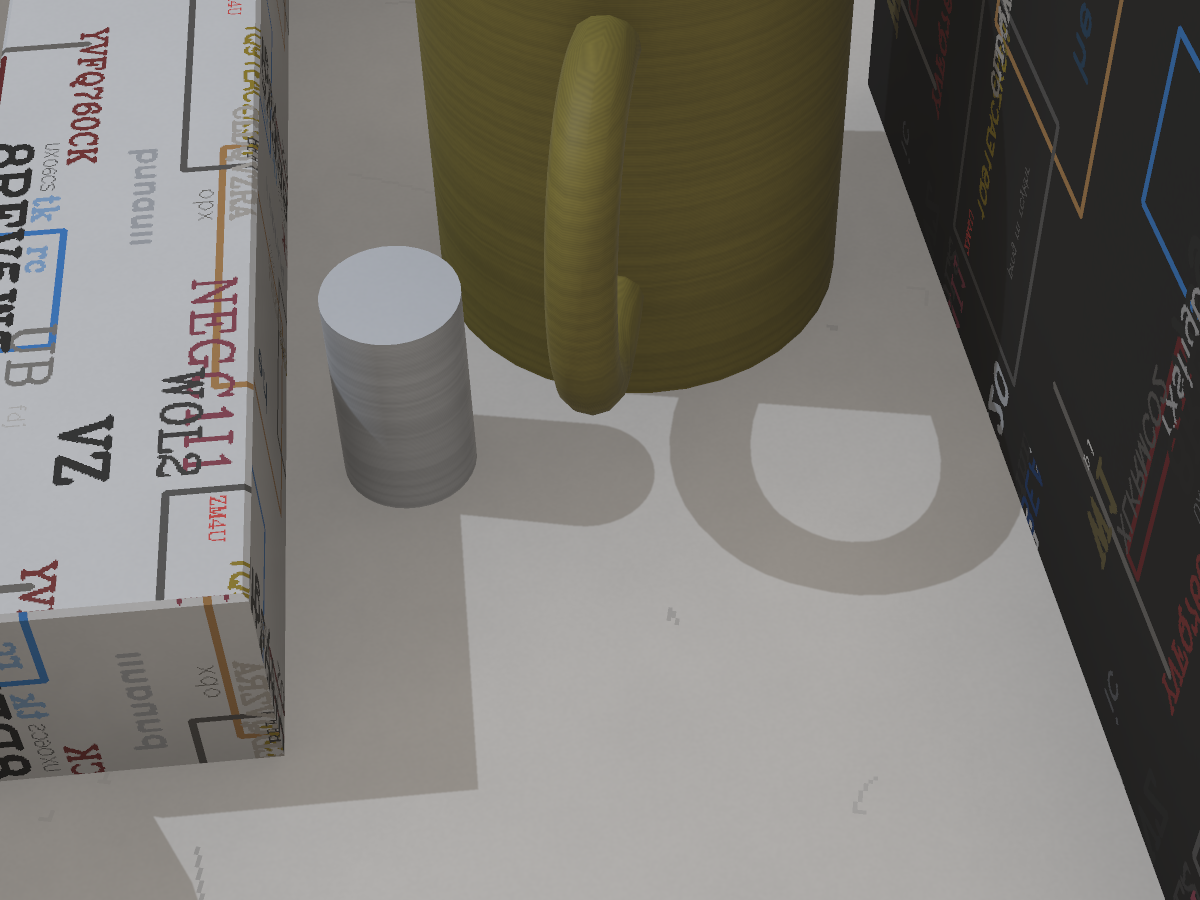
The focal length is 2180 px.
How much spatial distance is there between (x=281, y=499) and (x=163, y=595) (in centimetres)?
5.4

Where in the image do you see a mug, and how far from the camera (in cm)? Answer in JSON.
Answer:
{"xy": [686, 188], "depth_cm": 32.4}

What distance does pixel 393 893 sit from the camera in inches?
11.59

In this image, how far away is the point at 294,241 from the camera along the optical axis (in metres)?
0.383

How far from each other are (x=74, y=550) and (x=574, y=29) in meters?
0.099

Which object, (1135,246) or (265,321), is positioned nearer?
(1135,246)

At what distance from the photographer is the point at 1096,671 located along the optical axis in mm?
308

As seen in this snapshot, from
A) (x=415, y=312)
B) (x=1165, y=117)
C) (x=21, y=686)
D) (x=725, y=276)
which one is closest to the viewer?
(x=1165, y=117)

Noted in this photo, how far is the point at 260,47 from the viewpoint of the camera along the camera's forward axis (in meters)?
0.361

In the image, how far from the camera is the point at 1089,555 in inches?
12.01

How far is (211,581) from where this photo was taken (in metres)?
0.284

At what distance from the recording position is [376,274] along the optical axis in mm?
324

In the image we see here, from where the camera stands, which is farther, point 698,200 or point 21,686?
point 698,200

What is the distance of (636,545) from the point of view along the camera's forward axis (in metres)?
0.334

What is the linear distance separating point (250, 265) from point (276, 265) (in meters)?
0.033

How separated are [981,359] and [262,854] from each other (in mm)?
138

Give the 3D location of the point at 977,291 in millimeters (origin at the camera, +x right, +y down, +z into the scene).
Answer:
(60, -25, 347)

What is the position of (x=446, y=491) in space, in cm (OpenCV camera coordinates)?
(-2.4, 0.6, 34.1)
